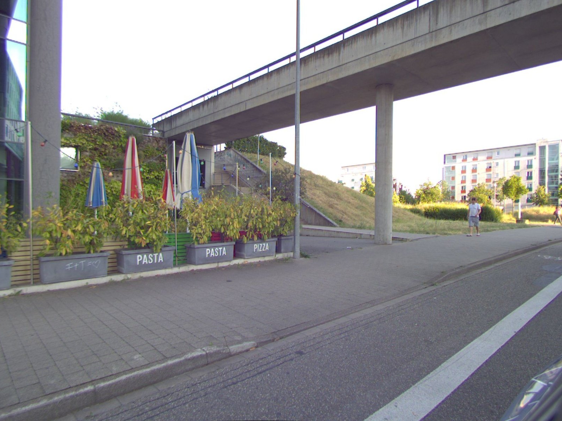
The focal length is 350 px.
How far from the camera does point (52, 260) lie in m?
5.39

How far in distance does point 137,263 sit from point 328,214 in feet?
52.5

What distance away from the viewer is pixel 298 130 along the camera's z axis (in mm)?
8966

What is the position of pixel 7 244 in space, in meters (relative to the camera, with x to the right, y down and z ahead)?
(-4.15, 0.50, 5.08)

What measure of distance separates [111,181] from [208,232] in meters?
14.1

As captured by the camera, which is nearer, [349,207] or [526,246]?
[526,246]

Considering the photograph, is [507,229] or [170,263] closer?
[170,263]

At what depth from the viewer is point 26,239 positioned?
556 cm

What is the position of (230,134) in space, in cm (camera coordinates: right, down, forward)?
(-306, -443, 2095)

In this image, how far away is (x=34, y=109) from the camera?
23.0ft

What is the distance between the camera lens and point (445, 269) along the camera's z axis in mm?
7591

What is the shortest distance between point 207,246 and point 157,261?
113 cm

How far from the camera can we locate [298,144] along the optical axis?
29.4 feet

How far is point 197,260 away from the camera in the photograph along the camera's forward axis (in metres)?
7.21

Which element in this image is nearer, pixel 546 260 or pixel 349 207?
pixel 546 260

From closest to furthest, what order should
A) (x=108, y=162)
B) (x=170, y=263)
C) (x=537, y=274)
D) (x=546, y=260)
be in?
1. (x=170, y=263)
2. (x=537, y=274)
3. (x=546, y=260)
4. (x=108, y=162)

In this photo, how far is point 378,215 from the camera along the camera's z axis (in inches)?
499

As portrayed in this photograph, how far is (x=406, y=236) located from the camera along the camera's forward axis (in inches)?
545

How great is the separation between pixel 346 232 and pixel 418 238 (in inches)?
123

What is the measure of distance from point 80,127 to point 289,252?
14771 mm

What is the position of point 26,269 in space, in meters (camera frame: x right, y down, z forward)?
(-4.19, 0.94, 5.54)

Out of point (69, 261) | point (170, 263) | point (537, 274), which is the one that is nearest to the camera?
point (69, 261)

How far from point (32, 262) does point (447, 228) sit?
1867 centimetres
